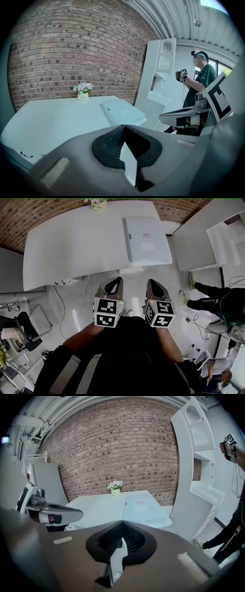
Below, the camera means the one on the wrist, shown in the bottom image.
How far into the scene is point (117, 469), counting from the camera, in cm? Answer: roughly 75.5cm
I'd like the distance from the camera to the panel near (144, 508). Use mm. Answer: roughly 355mm
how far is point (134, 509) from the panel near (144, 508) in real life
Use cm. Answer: roughly 6.3cm
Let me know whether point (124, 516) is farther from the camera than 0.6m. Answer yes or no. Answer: no
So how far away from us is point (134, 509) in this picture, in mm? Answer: roughly 357mm
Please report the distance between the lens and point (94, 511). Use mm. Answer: roughly 482mm
